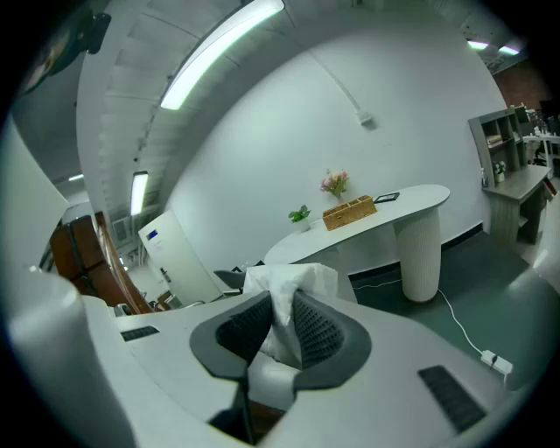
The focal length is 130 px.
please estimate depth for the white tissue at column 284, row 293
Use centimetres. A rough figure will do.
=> I'd estimate 10 centimetres.
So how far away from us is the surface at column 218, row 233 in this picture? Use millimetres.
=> Around 1793 millimetres.
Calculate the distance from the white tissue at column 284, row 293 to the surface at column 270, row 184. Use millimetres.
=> ~1261 millimetres
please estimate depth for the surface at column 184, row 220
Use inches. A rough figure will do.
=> 81 inches, roughly.
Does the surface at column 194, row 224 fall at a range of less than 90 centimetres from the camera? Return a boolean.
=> false
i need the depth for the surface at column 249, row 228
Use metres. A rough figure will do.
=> Maybe 1.54 metres.
